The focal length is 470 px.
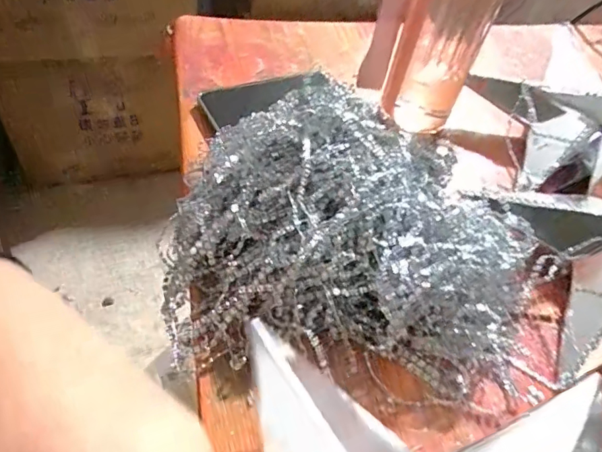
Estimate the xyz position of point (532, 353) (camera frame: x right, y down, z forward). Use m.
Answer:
(0.154, 0.086, 0.320)

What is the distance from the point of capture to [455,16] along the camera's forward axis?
407mm

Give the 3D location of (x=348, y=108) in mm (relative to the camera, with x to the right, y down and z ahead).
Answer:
(32, -80, 321)

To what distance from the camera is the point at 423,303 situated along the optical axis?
29.2cm

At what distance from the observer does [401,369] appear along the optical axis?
298 mm

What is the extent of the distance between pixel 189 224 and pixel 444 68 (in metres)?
0.290

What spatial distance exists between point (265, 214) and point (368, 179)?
0.228ft

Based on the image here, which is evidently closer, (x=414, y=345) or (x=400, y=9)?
(x=414, y=345)

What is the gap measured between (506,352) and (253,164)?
0.209 metres

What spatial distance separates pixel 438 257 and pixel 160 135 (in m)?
0.274

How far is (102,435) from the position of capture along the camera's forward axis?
133 mm

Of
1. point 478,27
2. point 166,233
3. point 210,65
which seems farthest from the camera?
point 210,65

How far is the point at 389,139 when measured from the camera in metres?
0.331

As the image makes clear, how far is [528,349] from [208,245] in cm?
22.5

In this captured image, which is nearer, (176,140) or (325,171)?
(325,171)

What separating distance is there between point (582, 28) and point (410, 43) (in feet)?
1.354

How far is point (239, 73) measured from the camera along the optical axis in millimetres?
529

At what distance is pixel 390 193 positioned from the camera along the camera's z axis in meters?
0.303

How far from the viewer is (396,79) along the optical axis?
0.477m

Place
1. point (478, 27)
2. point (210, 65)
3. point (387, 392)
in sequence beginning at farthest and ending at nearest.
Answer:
point (210, 65)
point (478, 27)
point (387, 392)

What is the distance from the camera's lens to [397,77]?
475mm

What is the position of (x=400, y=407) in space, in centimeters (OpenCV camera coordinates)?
(5.9, 10.8, 28.2)

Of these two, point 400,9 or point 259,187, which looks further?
point 400,9
